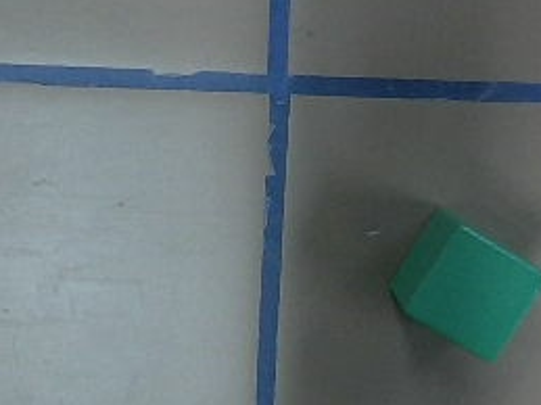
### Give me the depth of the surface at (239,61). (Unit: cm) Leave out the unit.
47.9

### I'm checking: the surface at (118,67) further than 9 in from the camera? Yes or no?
yes

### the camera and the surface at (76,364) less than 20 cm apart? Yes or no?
no

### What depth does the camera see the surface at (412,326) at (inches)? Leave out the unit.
20.0

